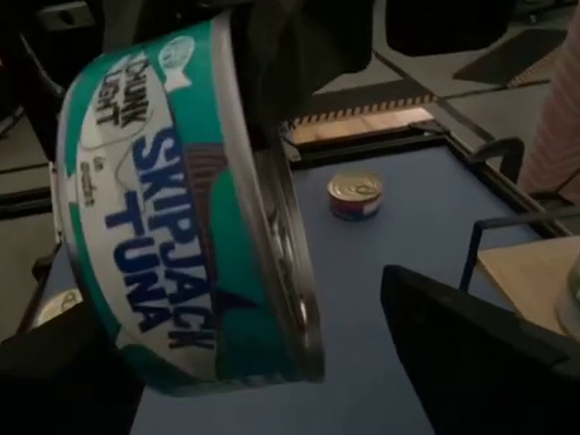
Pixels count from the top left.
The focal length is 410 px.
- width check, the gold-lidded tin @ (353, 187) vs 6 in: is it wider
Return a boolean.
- false
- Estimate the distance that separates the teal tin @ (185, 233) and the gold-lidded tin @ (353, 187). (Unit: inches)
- about 24.6 in
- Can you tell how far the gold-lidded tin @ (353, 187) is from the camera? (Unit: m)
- about 0.653 m
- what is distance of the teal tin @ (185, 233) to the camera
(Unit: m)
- about 0.061 m
